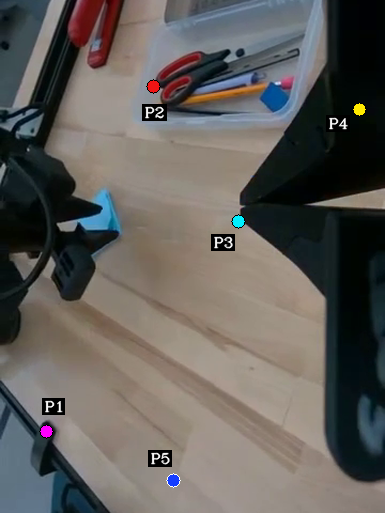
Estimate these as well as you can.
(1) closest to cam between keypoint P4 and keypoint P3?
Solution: keypoint P4
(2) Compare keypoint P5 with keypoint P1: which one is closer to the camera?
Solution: keypoint P5
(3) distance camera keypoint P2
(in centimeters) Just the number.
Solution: 43.6
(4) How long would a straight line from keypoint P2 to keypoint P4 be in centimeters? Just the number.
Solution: 44.7
